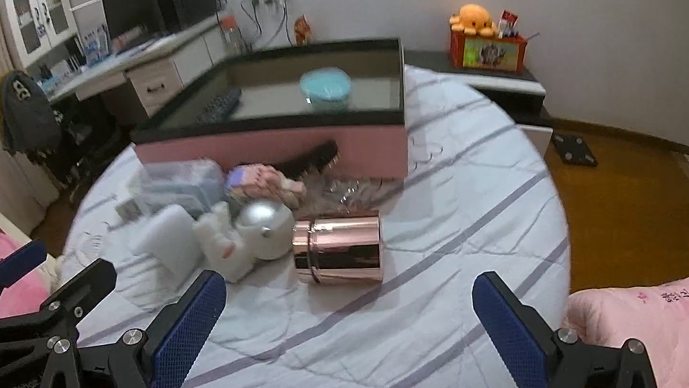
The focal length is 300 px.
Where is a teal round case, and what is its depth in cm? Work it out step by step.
Position in the image: (325, 88)
Edges: (301, 91), (351, 87)
Apparent span = √((351 - 301)² + (91 - 87)²) = 50 px
Real span ≈ 5.4 cm
Distance from the camera = focal length × real span / apparent span = 300 × 5.4 / 50 = 32.4 cm
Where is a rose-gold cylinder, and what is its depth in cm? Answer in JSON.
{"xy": [337, 249], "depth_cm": 16.7}
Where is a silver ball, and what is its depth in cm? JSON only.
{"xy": [264, 222], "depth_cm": 19.0}
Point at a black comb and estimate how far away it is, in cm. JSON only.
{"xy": [312, 156], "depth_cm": 22.7}
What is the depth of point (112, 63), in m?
1.08
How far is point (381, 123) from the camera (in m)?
0.21
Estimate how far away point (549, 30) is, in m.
1.07
